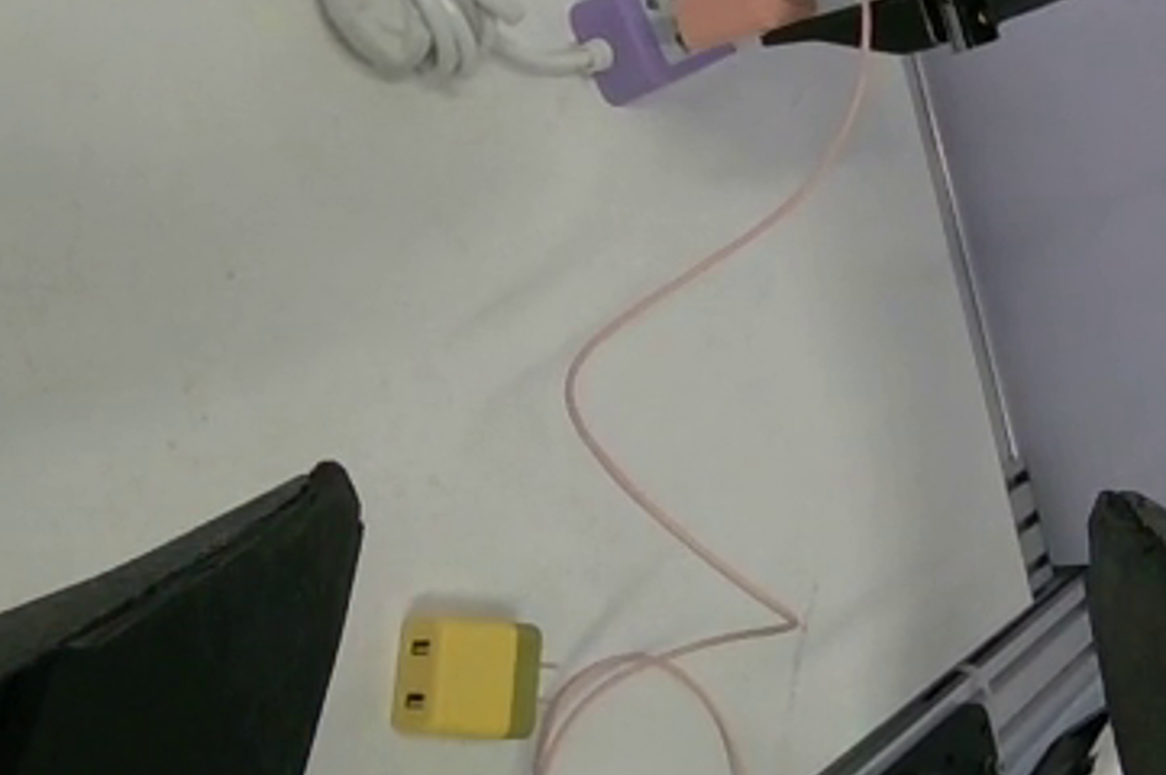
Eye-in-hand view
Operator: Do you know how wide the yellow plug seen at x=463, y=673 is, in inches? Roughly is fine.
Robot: 2 in
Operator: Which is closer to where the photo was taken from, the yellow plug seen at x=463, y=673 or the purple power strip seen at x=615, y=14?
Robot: the yellow plug
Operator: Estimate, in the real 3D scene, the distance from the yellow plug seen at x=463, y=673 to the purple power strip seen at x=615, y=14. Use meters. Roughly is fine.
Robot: 0.29 m
